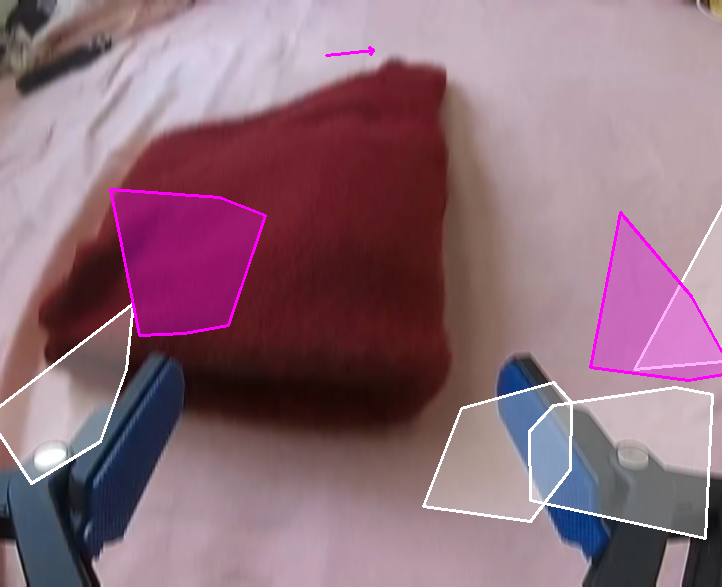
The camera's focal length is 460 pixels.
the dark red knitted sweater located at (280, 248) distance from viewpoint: 23.7 centimeters
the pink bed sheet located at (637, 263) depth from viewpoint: 26.7 centimeters
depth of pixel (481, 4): 56.9 centimeters
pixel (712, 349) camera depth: 22.0 centimeters
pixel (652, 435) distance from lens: 19.8 centimeters
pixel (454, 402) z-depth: 22.8 centimeters
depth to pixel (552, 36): 48.6 centimeters
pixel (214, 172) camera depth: 29.0 centimeters
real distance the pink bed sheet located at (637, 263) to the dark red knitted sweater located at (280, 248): 23.0 centimeters
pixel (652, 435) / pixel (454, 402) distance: 11.2 centimeters
